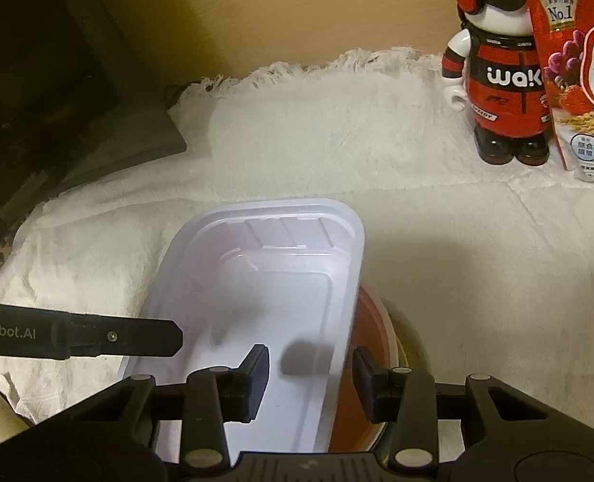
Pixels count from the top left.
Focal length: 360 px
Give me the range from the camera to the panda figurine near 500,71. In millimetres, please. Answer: 262
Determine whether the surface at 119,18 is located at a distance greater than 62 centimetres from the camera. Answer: No.
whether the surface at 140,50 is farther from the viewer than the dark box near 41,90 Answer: Yes.
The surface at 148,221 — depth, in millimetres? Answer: 469
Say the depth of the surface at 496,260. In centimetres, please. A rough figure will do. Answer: 30
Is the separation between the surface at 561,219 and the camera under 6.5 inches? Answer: No.
